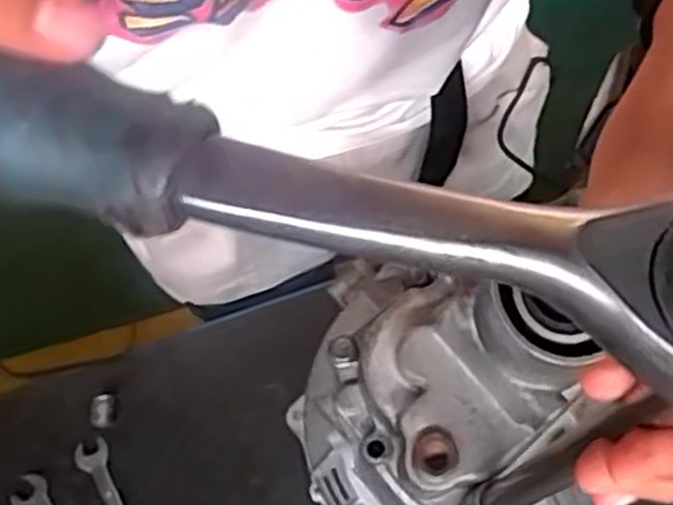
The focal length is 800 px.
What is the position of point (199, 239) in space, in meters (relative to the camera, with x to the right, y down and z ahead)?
(-0.110, -0.014, 0.702)

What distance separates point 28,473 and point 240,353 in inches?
8.05

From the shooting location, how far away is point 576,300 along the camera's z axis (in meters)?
0.144

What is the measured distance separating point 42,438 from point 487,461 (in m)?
0.541

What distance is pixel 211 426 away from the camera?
2.527ft

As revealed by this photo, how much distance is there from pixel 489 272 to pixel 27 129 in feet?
0.311

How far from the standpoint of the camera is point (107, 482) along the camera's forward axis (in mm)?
764

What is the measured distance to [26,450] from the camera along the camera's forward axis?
0.791m

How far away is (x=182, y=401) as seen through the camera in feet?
2.559

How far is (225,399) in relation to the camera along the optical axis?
778 millimetres

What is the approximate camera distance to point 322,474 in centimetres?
62.8

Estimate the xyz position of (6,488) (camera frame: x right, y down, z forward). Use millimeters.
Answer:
(-279, 201, 775)

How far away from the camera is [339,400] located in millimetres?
435

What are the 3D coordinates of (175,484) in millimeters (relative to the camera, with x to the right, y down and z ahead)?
(-134, 200, 757)

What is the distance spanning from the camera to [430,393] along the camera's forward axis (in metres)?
0.382
